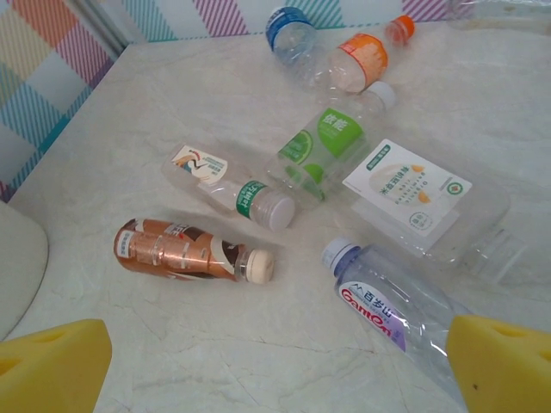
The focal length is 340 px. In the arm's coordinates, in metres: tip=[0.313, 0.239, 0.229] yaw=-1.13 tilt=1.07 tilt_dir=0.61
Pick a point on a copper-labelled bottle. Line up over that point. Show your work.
Copper-labelled bottle: pixel (186, 251)
Spot straight below the gripper: (360, 395)
Error right in the picture ≈ -0.144 m
Error up in the picture ≈ 0.124 m
Picture right, in the arm's axes = (cos(yaw), sin(yaw)) = (cos(-1.13), sin(-1.13)) = (0.427, -0.904)
Picture up, in the arm's axes = (-sin(yaw), cos(yaw)) = (0.904, 0.427)
Move = error right × picture right + error up × picture up = -0.144 × (0.427, -0.904) + 0.124 × (0.904, 0.427) = (0.051, 0.183) m
Target = tip + move = (0.313, 0.239) + (0.051, 0.183) = (0.364, 0.422) m
Length of the move = √(0.051² + 0.183²) = 0.190 m
Lined up to begin with (within 0.02 m)? 0.190 ≥ 0.02, so no
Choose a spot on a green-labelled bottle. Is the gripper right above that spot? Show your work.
Green-labelled bottle: pixel (322, 142)
Spot straight below the gripper: (360, 395)
Error right in the picture ≈ 0.001 m
Error up in the picture ≈ 0.215 m
Picture right, in the arm's axes = (cos(yaw), sin(yaw)) = (cos(-1.13), sin(-1.13)) = (0.427, -0.904)
Picture up, in the arm's axes = (-sin(yaw), cos(yaw)) = (0.904, 0.427)
Move = error right × picture right + error up × picture up = 0.001 × (0.427, -0.904) + 0.215 × (0.904, 0.427) = (0.195, 0.091) m
Target = tip + move = (0.313, 0.239) + (0.195, 0.091) = (0.508, 0.330) m
Length of the move = √(0.195² + 0.091²) = 0.215 m
Lined up (within 0.02 m)? 0.215 ≥ 0.02, so no
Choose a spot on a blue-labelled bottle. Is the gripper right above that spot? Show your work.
Blue-labelled bottle: pixel (294, 35)
Spot straight below the gripper: (360, 395)
Error right in the picture ≈ -0.019 m
Error up in the picture ≈ 0.415 m
Picture right, in the arm's axes = (cos(yaw), sin(yaw)) = (cos(-1.13), sin(-1.13)) = (0.427, -0.904)
Picture up, in the arm's axes = (-sin(yaw), cos(yaw)) = (0.904, 0.427)
Move = error right × picture right + error up × picture up = -0.019 × (0.427, -0.904) + 0.415 × (0.904, 0.427) = (0.367, 0.194) m
Target = tip + move = (0.313, 0.239) + (0.367, 0.194) = (0.680, 0.433) m
Length of the move = √(0.367² + 0.194²) = 0.415 m
Lined up (within 0.02 m)? 0.415 ≥ 0.02, so no
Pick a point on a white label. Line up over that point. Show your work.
White label: pixel (413, 194)
Spot straight below the gripper: (360, 395)
Error right in the picture ≈ 0.070 m
Error up in the picture ≈ 0.141 m
Picture right, in the arm's axes = (cos(yaw), sin(yaw)) = (cos(-1.13), sin(-1.13)) = (0.427, -0.904)
Picture up, in the arm's axes = (-sin(yaw), cos(yaw)) = (0.904, 0.427)
Move = error right × picture right + error up × picture up = 0.070 × (0.427, -0.904) + 0.141 × (0.904, 0.427) = (0.157, -0.003) m
Target = tip + move = (0.313, 0.239) + (0.157, -0.003) = (0.470, 0.236) m
Length of the move = √(0.157² + (-0.003)²) = 0.157 m
Lined up to begin with (within 0.02 m)? 0.157 ≥ 0.02, so no
